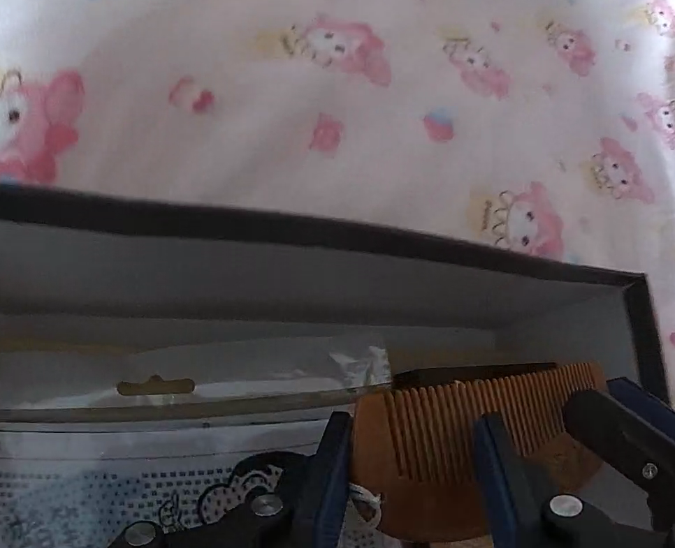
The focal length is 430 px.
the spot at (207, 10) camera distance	22.2cm.
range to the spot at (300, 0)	26.6cm.
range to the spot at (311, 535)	7.4cm.
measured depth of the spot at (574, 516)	6.4cm.
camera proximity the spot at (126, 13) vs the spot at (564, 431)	The spot at (564, 431).
